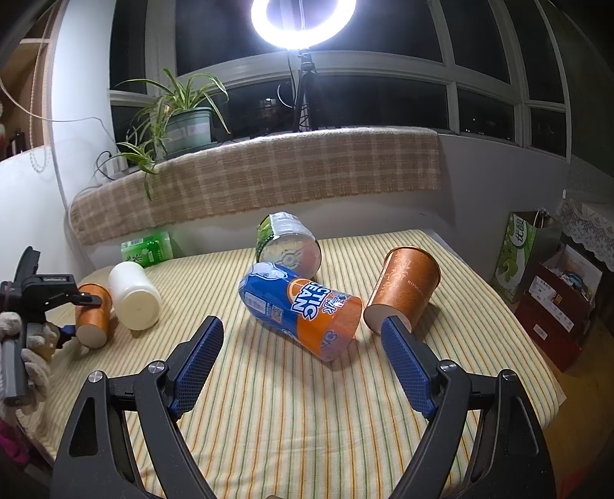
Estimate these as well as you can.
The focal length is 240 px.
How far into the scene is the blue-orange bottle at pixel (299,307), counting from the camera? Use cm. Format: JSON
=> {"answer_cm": 20.1}
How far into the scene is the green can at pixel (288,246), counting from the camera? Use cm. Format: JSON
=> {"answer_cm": 28.5}
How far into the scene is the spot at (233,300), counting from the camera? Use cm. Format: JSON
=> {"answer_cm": 30.9}
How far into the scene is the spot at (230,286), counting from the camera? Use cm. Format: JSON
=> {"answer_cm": 33.7}
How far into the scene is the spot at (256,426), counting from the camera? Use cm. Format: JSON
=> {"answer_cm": 15.5}
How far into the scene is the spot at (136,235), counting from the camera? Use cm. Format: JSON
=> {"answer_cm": 45.8}
